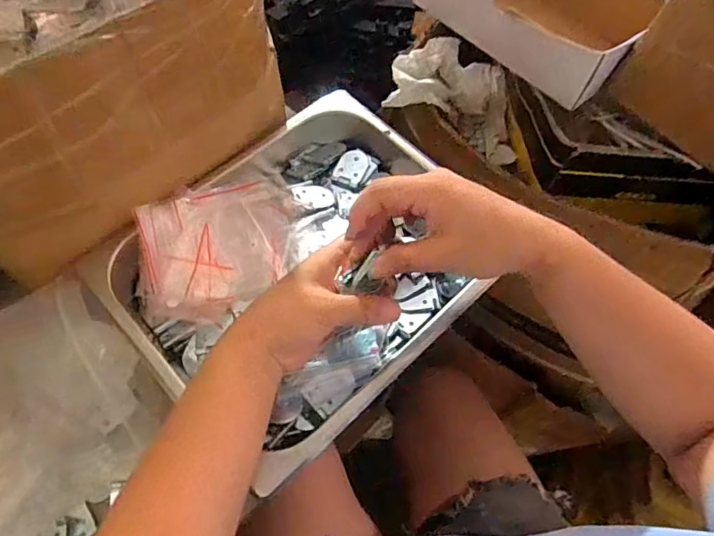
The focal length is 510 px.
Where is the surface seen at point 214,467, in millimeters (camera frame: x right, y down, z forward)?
(-92, 129, 331)

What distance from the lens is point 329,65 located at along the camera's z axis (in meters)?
0.651

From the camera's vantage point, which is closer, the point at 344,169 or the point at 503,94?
the point at 344,169

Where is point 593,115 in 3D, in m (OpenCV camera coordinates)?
(0.255, -0.165, 0.555)

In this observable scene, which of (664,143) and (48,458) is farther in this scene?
(664,143)

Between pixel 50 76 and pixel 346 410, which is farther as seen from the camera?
pixel 346 410

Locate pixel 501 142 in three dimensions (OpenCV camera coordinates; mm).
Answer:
(186, -162, 664)

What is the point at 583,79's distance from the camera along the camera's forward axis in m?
0.507

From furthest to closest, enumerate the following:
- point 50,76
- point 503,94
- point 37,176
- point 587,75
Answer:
point 503,94 → point 587,75 → point 37,176 → point 50,76

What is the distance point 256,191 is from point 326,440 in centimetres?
23.4

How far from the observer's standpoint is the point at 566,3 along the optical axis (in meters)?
0.598

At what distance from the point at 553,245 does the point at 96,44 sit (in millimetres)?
324

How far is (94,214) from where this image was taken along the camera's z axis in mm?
429

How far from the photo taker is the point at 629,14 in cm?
56.2

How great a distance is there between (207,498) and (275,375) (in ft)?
0.293

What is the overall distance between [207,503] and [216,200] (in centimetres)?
26.8

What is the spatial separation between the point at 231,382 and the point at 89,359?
118 mm

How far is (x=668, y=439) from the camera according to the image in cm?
38.1

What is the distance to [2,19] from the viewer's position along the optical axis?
410mm

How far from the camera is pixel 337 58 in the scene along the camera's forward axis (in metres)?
0.649

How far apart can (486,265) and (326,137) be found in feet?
0.923

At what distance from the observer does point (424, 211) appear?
333 millimetres

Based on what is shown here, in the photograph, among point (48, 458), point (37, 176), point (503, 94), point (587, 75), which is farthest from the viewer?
point (503, 94)
